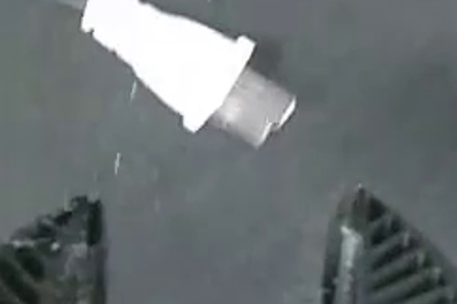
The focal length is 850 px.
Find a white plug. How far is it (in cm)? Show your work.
Location: (187, 65)
Opposite edges: (153, 91), (212, 30)
Apparent size = √((212 − 153)² + (91 − 30)²) = 85 px
Physical size ≈ 2.1 cm
Depth = focal length × physical size ÷ apparent size = 850 × 2.1 ÷ 85 = 21.0 cm
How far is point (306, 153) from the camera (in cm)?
22.1
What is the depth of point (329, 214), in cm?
22.9
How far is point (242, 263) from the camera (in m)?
0.236
